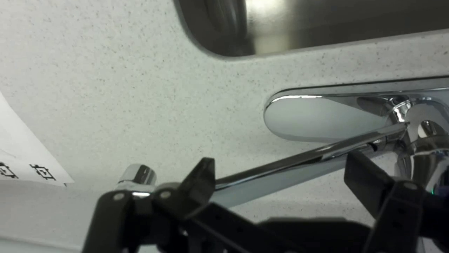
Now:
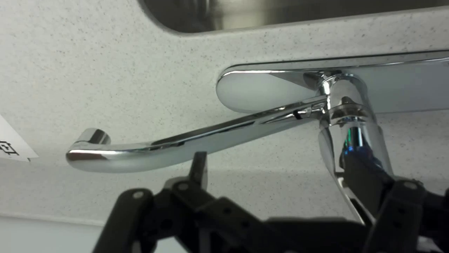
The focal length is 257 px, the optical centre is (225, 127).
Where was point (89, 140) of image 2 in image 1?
[134, 179]
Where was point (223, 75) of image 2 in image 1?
[273, 100]
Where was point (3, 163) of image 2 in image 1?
[40, 187]
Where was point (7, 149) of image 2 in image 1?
[45, 174]
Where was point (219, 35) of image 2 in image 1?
[269, 58]
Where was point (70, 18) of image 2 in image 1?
[112, 46]
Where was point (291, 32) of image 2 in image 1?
[354, 52]
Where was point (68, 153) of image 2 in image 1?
hidden
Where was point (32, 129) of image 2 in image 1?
[69, 155]
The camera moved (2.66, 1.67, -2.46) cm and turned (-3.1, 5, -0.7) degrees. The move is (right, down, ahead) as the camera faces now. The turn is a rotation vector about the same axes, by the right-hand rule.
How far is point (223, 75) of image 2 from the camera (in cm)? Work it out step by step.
Match in image 1: (273, 100)
Lens distortion: small
Without the rotation = (273, 100) rotated by (3.1, -5, 0.7) degrees = (251, 87)
Parallax in x = 251 - 223 = 28 px
Pixels from centre = 251 - 225 = 26 px
Depth = (focal length * move right - pixels from centre * move ahead) / parallax = (257 * 2.66 - 26 * (-2.46)) / 28 = (683.62 - (-63.96)) / 28 = 747.58 / 28 = 26.7 cm
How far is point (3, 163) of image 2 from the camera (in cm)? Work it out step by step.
Match in image 1: (40, 187)
Lens distortion: small
Without the rotation = (40, 187) rotated by (3.1, -5, 0.7) degrees = (5, 174)
Parallax in y = 174 - 163 = 11 px
Pixels from centre = 174 - 127 = 47 px
Depth = (focal length * move down - pixels from centre * move ahead) / parallax = (257 * 1.67 - 47 * (-2.46)) / 11 = (429.19 - (-115.62)) / 11 = 544.81 / 11 = 49.5 cm
